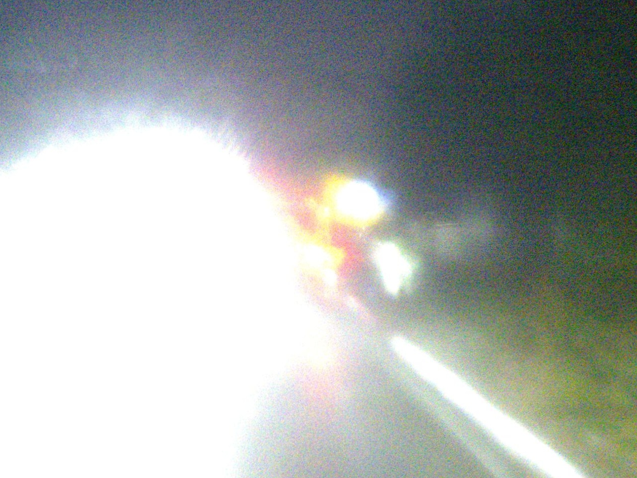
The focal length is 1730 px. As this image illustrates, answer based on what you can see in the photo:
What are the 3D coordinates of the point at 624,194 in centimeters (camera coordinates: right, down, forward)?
(482, -69, 2743)

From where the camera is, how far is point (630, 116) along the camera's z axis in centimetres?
2302

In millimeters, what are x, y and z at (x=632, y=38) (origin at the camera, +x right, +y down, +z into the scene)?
(4015, -2549, 22252)

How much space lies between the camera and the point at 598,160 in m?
28.7

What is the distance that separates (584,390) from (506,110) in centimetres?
1855

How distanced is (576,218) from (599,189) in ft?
2.05

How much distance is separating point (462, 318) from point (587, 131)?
349 inches

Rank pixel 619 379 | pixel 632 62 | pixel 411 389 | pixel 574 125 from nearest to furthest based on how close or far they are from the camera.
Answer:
pixel 619 379 → pixel 411 389 → pixel 632 62 → pixel 574 125

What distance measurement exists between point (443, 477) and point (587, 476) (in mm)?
863

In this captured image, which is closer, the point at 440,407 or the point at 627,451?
the point at 627,451

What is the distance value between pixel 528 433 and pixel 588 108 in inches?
681

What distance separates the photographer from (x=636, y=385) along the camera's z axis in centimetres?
1161

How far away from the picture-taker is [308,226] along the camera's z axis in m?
26.4

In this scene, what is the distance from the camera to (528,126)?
29.9 metres

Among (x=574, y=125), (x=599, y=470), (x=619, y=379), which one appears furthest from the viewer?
(x=574, y=125)

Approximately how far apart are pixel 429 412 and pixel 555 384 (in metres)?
1.20

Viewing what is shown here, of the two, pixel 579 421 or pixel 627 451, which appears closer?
pixel 627 451

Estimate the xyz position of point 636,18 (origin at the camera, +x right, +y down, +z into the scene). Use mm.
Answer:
(3736, -2568, 20422)

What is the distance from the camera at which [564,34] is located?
1122 inches

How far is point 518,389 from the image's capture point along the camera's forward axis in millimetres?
11980

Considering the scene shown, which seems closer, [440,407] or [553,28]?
[440,407]

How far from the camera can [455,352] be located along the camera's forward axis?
1726 centimetres

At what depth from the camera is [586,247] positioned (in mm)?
29322
